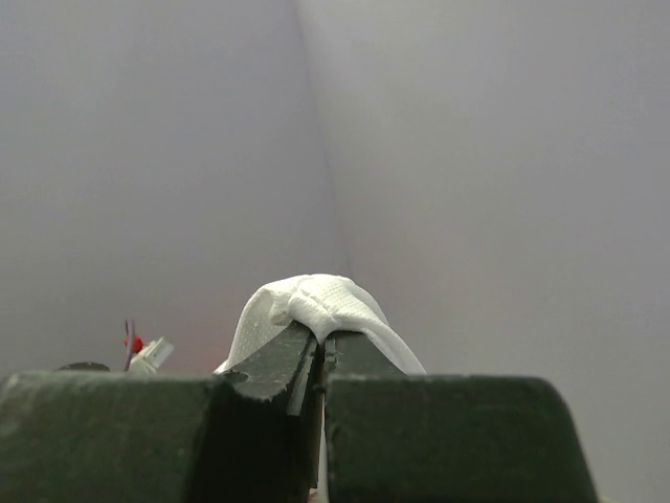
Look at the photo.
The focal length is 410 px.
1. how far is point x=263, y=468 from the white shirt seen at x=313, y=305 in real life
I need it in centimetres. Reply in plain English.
Estimated: 7 centimeters.
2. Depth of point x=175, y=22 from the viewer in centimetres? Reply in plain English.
About 68 centimeters.
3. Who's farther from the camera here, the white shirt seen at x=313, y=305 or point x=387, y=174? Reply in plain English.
It's point x=387, y=174.
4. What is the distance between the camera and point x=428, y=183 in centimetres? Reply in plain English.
70 centimeters, roughly.
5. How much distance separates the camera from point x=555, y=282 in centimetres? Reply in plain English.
Point x=555, y=282 sits about 58 centimeters away.
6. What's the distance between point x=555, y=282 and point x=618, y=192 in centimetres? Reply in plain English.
Straight line: 16 centimeters.
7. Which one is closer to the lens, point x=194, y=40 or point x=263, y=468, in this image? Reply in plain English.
Pretty sure it's point x=263, y=468.
